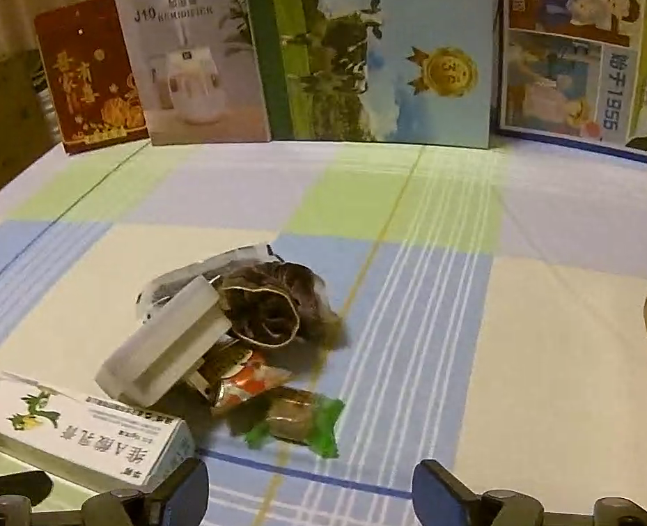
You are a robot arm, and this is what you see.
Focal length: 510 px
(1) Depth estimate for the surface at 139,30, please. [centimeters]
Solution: 44.4
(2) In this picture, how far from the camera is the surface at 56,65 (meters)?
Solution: 0.481
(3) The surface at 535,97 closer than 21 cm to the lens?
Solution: no
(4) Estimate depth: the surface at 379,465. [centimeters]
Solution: 21.3
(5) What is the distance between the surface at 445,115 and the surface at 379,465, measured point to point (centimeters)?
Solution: 32.3
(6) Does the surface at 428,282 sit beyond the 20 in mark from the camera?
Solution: no
